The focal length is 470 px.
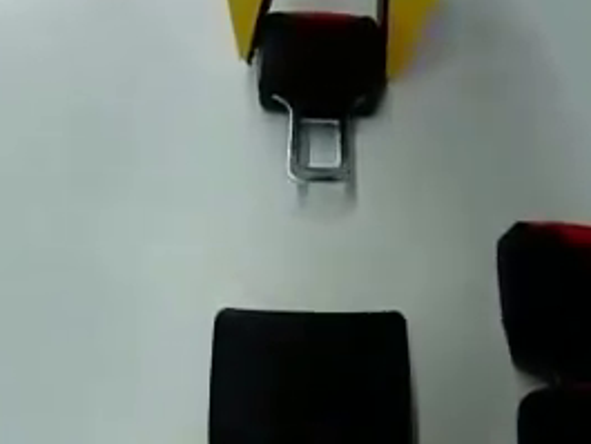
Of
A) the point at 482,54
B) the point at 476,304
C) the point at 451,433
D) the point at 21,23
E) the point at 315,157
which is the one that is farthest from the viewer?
the point at 21,23

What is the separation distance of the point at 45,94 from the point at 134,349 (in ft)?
0.490

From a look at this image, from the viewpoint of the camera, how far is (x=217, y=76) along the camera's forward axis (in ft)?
0.702

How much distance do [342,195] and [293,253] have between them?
31 mm

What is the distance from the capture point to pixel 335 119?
0.631 ft

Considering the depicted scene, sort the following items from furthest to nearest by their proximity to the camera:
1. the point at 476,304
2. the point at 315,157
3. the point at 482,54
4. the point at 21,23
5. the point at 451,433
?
1. the point at 21,23
2. the point at 482,54
3. the point at 315,157
4. the point at 476,304
5. the point at 451,433

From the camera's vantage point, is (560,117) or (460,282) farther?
(560,117)

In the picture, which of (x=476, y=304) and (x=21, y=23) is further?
(x=21, y=23)

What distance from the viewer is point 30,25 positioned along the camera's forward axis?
0.832 feet

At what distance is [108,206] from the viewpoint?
0.177 m

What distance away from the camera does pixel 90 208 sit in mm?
177

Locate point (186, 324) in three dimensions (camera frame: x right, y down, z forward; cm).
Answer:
(-3.7, 3.4, 15.2)

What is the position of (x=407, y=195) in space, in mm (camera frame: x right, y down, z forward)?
(43, -11, 179)

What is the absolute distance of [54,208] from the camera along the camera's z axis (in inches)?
6.98

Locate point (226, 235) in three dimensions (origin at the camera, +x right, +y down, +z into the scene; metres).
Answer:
(-0.025, 0.005, 0.169)

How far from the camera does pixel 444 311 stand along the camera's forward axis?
0.154 meters

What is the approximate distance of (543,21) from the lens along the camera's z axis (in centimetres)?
25.2

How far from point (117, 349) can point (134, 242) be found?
0.134 ft

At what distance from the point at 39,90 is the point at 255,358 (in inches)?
7.62

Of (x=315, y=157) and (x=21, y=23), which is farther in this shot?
(x=21, y=23)

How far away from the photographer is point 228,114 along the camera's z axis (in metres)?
0.201

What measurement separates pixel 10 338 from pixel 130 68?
142mm

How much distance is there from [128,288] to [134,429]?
0.050 meters
